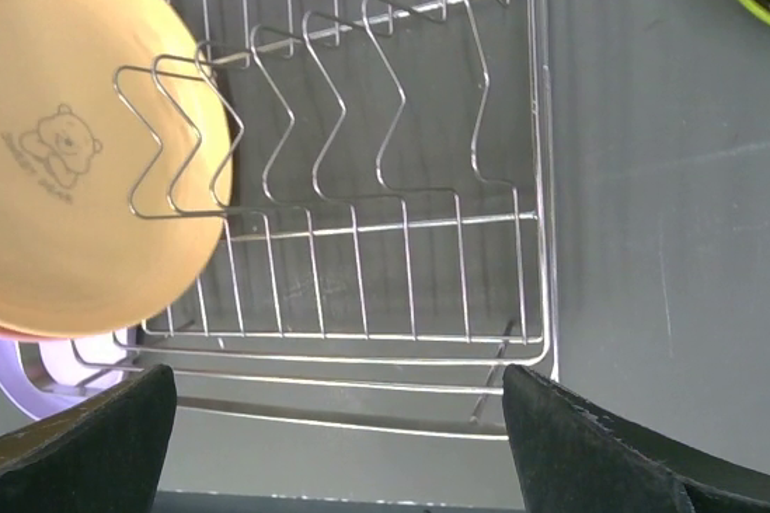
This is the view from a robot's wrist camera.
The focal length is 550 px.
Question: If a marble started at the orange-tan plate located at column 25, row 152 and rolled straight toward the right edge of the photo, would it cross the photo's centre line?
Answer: Yes.

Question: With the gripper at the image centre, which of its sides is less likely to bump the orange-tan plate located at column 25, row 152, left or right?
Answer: Right.

